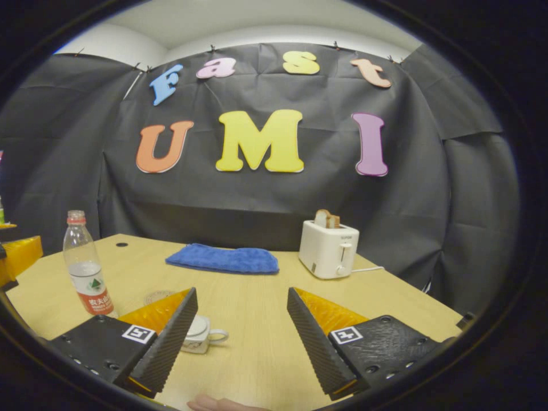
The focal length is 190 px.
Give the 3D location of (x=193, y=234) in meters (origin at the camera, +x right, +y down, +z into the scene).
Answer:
(-0.367, 0.147, 0.802)

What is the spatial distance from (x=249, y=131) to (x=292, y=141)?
192 millimetres

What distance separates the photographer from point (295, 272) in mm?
571

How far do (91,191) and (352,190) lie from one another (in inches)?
47.82

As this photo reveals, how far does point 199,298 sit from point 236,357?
7.98 inches

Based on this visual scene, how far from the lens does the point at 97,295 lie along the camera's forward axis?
5.71 inches

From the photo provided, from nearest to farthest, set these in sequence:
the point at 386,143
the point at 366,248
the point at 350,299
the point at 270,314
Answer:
1. the point at 270,314
2. the point at 350,299
3. the point at 386,143
4. the point at 366,248

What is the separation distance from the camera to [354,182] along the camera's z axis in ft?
2.333

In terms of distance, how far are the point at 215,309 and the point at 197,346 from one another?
0.153 metres

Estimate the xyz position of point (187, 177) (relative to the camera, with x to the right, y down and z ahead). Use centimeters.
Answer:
(-38.3, -15.1, 78.0)

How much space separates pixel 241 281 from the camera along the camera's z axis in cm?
47.2

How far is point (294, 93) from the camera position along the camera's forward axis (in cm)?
73.0

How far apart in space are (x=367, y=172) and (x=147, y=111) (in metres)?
1.154

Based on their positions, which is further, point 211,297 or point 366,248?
point 366,248

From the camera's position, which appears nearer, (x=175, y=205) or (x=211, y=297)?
(x=211, y=297)

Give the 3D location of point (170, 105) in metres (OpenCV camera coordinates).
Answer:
(-0.522, -0.648, 0.781)

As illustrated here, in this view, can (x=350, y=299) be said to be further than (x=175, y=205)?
No

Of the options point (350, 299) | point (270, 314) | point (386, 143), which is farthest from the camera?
point (386, 143)

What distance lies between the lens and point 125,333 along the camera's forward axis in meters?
0.044

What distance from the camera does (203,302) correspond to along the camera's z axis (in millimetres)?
334

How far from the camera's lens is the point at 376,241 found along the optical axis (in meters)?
0.725

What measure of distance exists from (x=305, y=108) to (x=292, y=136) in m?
0.174

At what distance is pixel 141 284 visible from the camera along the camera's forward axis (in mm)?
344
